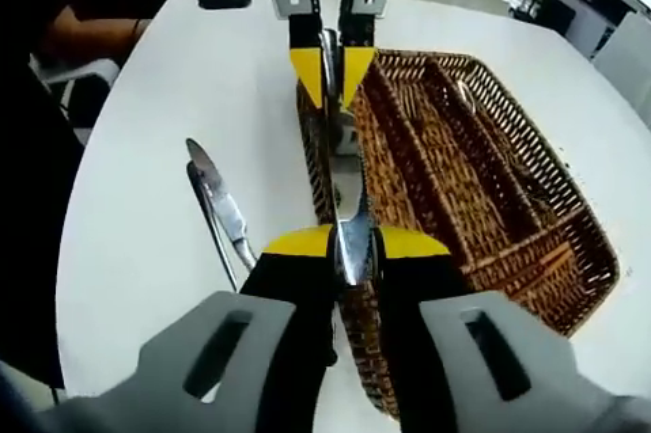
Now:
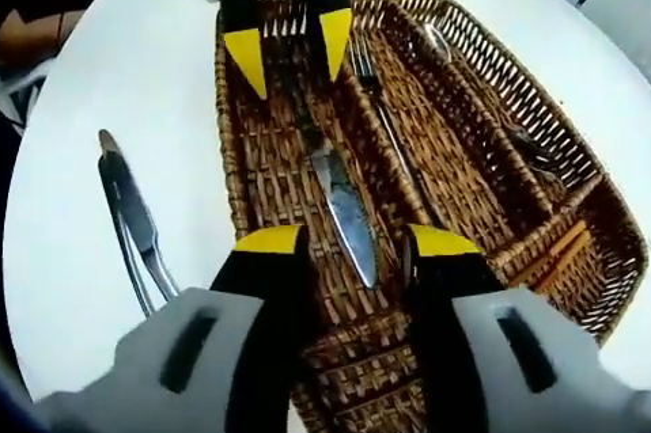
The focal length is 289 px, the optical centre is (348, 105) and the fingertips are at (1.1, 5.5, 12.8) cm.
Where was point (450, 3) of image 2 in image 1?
[477, 62]
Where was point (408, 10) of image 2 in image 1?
[444, 66]
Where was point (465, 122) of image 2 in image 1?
[482, 160]
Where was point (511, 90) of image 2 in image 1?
[520, 137]
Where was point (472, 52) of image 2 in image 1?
[491, 105]
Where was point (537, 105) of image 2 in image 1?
[538, 150]
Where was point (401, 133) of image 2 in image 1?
[435, 165]
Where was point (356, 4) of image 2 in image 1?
[404, 60]
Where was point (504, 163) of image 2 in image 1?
[509, 191]
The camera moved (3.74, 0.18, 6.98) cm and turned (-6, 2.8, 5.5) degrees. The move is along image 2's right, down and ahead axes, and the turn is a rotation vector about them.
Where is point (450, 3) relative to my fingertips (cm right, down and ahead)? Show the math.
In image 1: (477, 62)
Lens distortion: too large to triangulate
Depth by eye ~ 29.6 cm
Right of the camera ~ 11.5 cm
Down from the camera ~ -11.5 cm
Offset = (right, down, depth) - fingertips = (11.5, -11.5, 29.6) - (1.1, 5.5, 12.8) = (10.4, -17.0, 16.8) cm
Would the fingertips close on that exact spot? no
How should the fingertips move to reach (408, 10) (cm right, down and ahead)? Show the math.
In image 1: (444, 66)
Lens distortion: too large to triangulate
Depth by eye ~ 29.5 cm
Right of the camera ~ 6.5 cm
Down from the camera ~ -10.3 cm
Offset = (right, down, depth) - fingertips = (6.5, -10.3, 29.5) - (1.1, 5.5, 12.8) = (5.4, -15.8, 16.7) cm
Would the fingertips close on that exact spot? no
